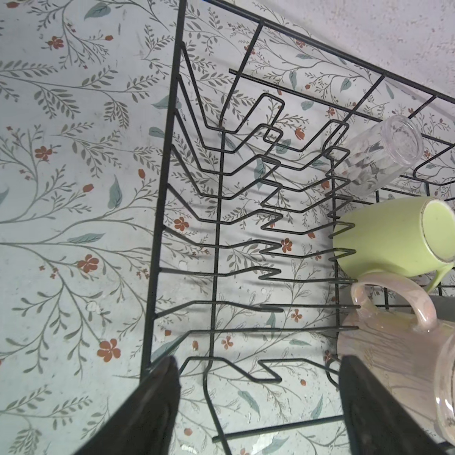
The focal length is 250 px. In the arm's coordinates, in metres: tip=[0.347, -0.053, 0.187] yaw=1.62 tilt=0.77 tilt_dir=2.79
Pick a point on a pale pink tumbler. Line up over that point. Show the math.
Pale pink tumbler: pixel (432, 363)
Where the gripper would land: (195, 319)
Offset right in the picture ≈ 0.160 m
Offset up in the picture ≈ -0.024 m
Picture right, in the arm's axes = (cos(yaw), sin(yaw)) = (cos(1.62), sin(1.62)) = (-0.049, 0.999)
Picture up, in the arm's axes = (-sin(yaw), cos(yaw)) = (-0.999, -0.049)
Move = offset right × picture right + offset up × picture up = 0.160 × (-0.049, 0.999) + (-0.024) × (-0.999, -0.049) = (0.016, 0.161) m
Goal = tip + move = (0.347, -0.053) + (0.016, 0.161) = (0.363, 0.108) m
Distance to move = √(0.016² + 0.161²) = 0.162 m
Lined up already (within 0.02 m)? 0.162 ≥ 0.02, so no
